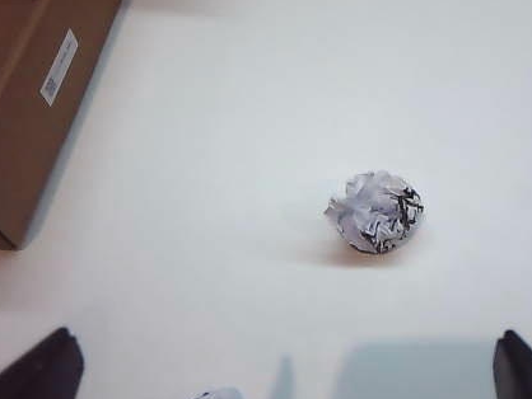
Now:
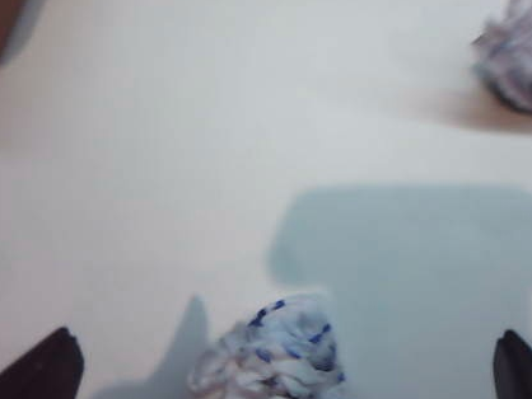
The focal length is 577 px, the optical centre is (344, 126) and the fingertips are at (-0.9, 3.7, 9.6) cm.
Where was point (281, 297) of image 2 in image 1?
[206, 390]
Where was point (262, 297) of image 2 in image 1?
[195, 392]
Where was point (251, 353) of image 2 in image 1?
out of view
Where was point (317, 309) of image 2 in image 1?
[230, 394]
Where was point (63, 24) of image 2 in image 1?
[64, 217]
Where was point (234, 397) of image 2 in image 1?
out of view
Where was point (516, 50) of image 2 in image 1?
[354, 214]
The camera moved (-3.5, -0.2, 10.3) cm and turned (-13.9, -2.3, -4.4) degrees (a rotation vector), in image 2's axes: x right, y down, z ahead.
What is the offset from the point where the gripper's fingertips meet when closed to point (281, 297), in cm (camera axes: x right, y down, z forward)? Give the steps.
In image 1: (206, 390)
Lens distortion: small
Without the rotation = (206, 390) rotated by (13.9, 2.3, 4.4) degrees = (226, 224)
Disparity in y = 224 − 297 = -73 px
Pixels from centre = 224 − 126 = 98 px
Depth = (focal length × move down − pixels from centre × move ahead) / disparity = (577 × (-0.2) − 98 × 10.3) / (-73) = (-115.4 − 1009.4) / (-73) = -1124.8 / (-73) = 15.4 cm
Right of the camera = (x − centre x) × depth / focal length = (281 − 344) × 15.4 / 577 = -1.7 cm
Down from the camera = (y − centre y) × depth / focal length = (297 − 126) × 15.4 / 577 = 4.6 cm
From the fingertips = (right, down, depth) − fingertips = (-1.7, 4.6, 15.4) − (-0.9, 3.7, 9.6) = (-0.8, 0.9, 5.8) cm
Between the fingers? no
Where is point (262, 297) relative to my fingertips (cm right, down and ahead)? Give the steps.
In image 1: (195, 392)
Lens distortion: small
Without the rotation = (195, 392) rotated by (13.9, 2.3, 4.4) degrees = (216, 225)
Disparity in y = 225 − 297 = -72 px
Pixels from centre = 225 − 126 = 99 px
Depth = (focal length × move down − pixels from centre × move ahead) / disparity = (577 × (-0.2) − 99 × 10.3) / (-72) = (-115.4 − 1019.7) / (-72) = -1135.1 / (-72) = 15.8 cm
Right of the camera = (x − centre x) × depth / focal length = (262 − 344) × 15.8 / 577 = -2.2 cm
Down from the camera = (y − centre y) × depth / focal length = (297 − 126) × 15.8 / 577 = 4.7 cm
From the fingertips = (right, down, depth) − fingertips = (-2.2, 4.7, 15.8) − (-0.9, 3.7, 9.6) = (-1.3, 1.0, 6.2) cm
Between the fingers? no
